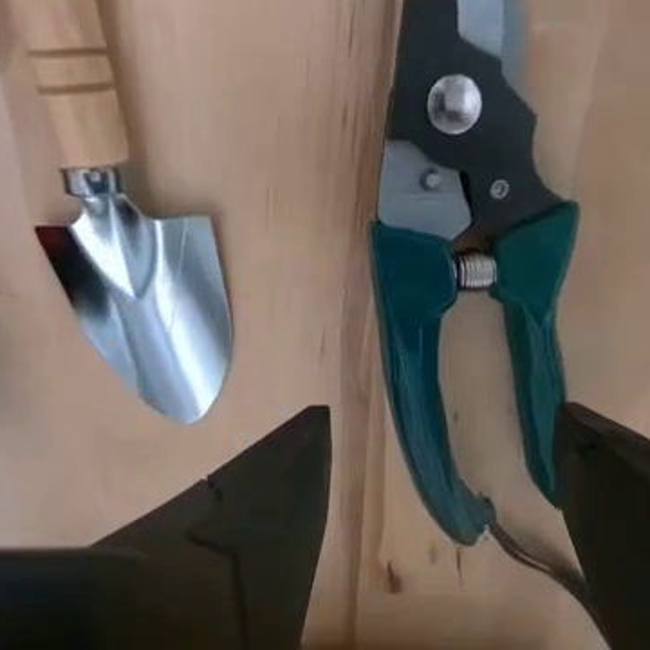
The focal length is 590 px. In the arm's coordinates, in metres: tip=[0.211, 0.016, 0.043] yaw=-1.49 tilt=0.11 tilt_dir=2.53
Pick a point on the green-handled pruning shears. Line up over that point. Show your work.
Green-handled pruning shears: pixel (464, 278)
Where the gripper would land: (445, 334)
Offset right in the image: about 0.004 m
Offset up in the image: about 0.014 m
Image right, in the arm's axes = (cos(yaw), sin(yaw)) = (cos(-1.49), sin(-1.49)) = (0.081, -0.997)
Image up, in the arm's axes = (-sin(yaw), cos(yaw)) = (0.997, 0.081)
Move = offset right * image right + offset up * image up = 0.004 * (0.081, -0.997) + 0.014 * (0.997, 0.081) = (0.014, -0.003) m
Target = tip + move = (0.211, 0.016) + (0.014, -0.003) = (0.225, 0.013) m
Length of the move = sqrt(0.014^2 + (-0.003)^2) = 0.014 m
Lined up before moving (within 0.02 m)? 0.014 < 0.02, so yes
